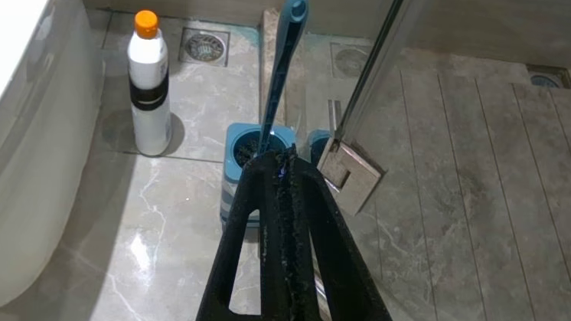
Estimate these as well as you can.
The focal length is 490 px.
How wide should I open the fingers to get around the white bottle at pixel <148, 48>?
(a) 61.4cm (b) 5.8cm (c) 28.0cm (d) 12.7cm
(b)
